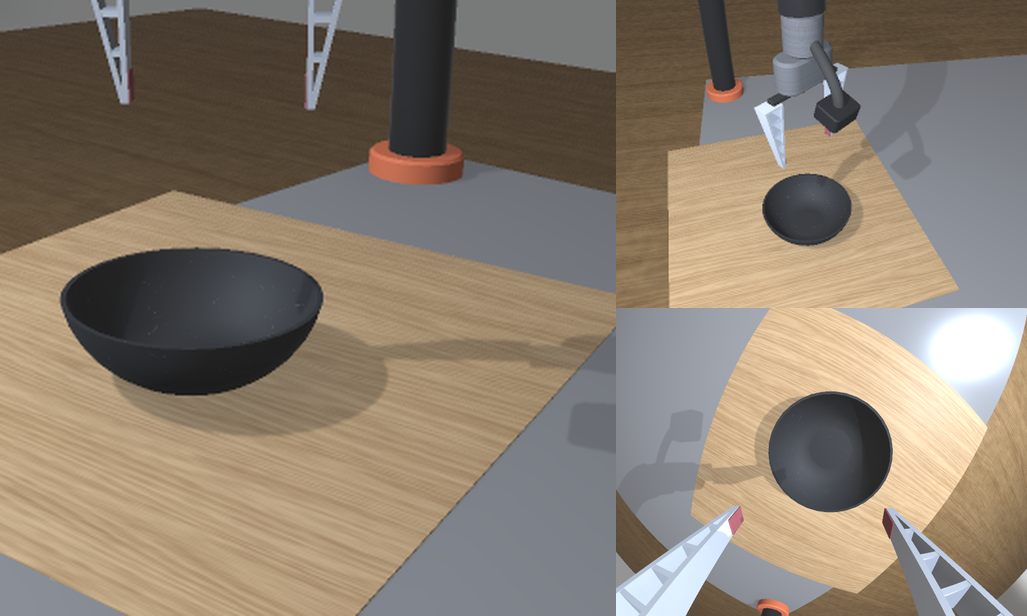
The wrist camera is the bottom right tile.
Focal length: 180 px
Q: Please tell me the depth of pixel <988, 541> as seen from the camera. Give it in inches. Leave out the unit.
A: 42.3
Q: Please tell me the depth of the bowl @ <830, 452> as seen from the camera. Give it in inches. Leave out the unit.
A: 9.7
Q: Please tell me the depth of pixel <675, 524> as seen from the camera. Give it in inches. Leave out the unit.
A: 12.4
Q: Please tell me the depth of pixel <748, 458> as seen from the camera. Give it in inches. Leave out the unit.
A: 10.2
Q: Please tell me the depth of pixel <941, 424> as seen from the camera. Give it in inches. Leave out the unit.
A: 9.1
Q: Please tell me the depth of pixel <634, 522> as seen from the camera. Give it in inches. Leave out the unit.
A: 48.4
